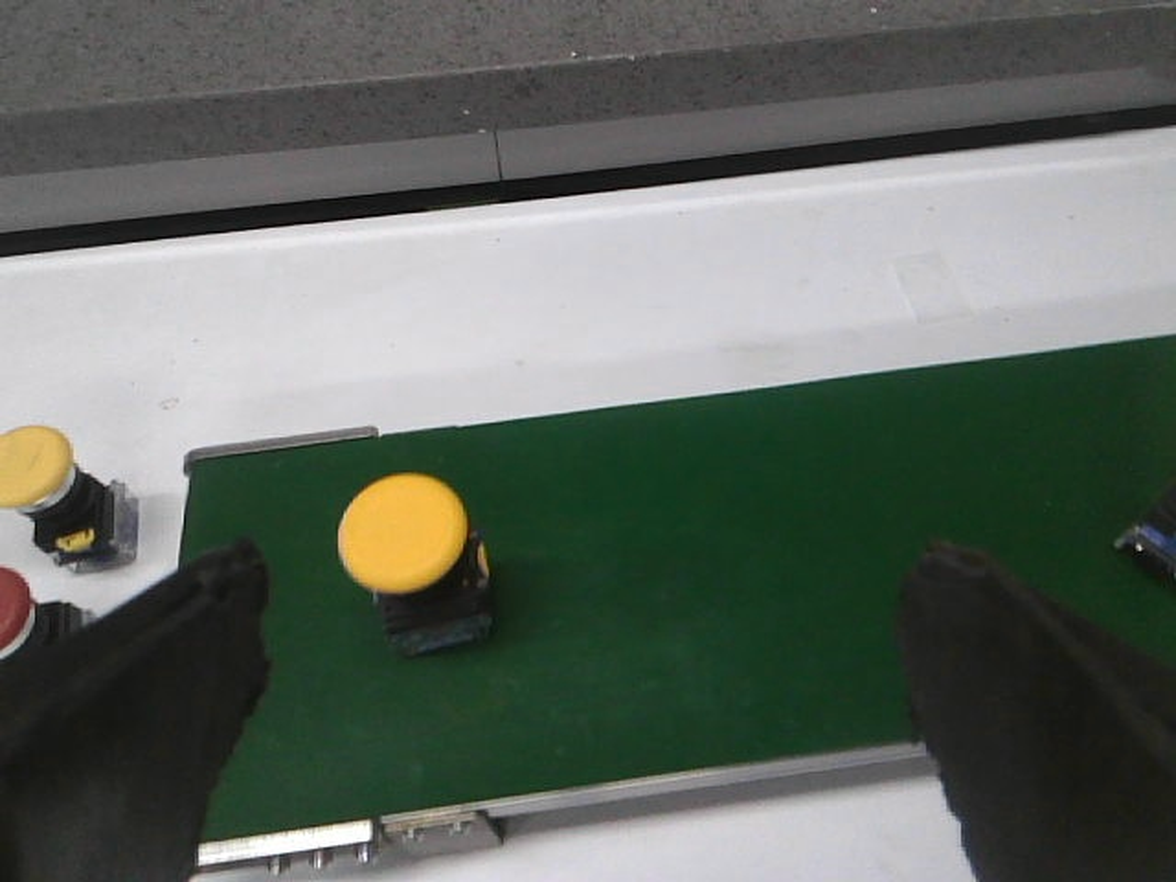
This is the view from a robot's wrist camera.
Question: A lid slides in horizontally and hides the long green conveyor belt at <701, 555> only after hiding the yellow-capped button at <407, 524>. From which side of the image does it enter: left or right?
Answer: left

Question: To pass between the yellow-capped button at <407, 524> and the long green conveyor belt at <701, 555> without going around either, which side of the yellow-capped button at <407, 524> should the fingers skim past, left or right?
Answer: right

